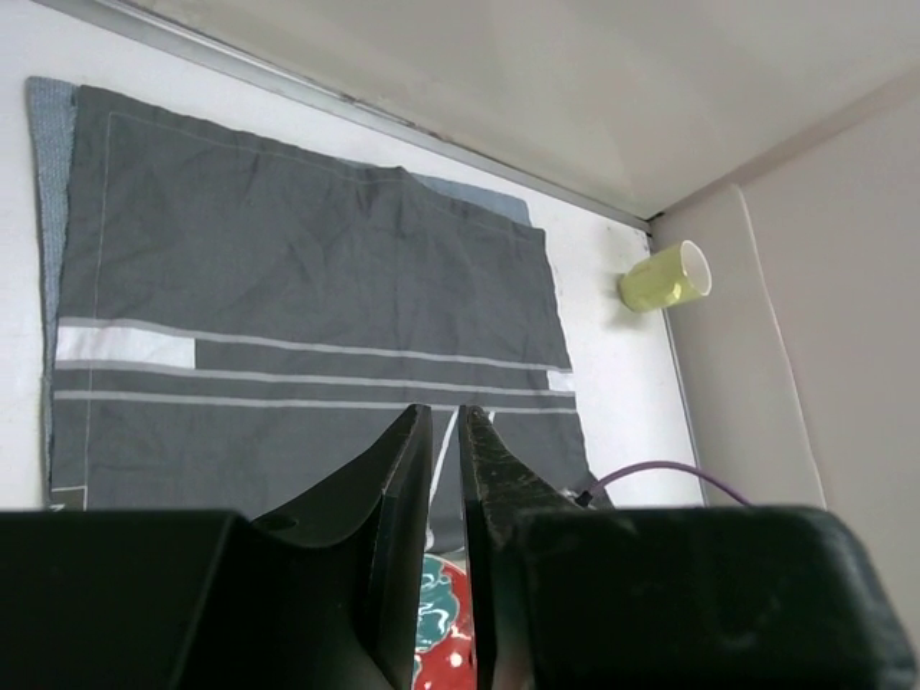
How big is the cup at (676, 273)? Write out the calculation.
Actual size ≈ 13.0 cm
Opposite edges: (619, 293), (708, 263)
Size in pixels = √((708 − 619)² + (293 − 263)²) = 94 px
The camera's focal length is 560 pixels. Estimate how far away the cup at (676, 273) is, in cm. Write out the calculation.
Distance from the camera = focal length × actual size / size in pixels = 560 × 13.0 / 94 = 77.4 cm
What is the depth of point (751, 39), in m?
0.624
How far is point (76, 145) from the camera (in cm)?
40.8
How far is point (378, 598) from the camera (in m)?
0.075
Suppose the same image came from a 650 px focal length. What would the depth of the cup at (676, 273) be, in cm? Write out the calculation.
Distance from the camera = focal length × actual size / size in pixels = 650 × 13.0 / 94 = 89.9 cm
